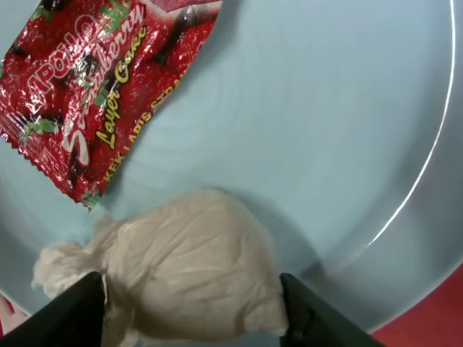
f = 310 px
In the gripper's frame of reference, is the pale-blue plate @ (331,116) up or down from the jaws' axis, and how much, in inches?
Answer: up by 1.8
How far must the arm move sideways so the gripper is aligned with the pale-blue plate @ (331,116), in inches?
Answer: right by 1.7
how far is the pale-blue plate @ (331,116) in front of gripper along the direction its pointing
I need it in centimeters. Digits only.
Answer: 2.4
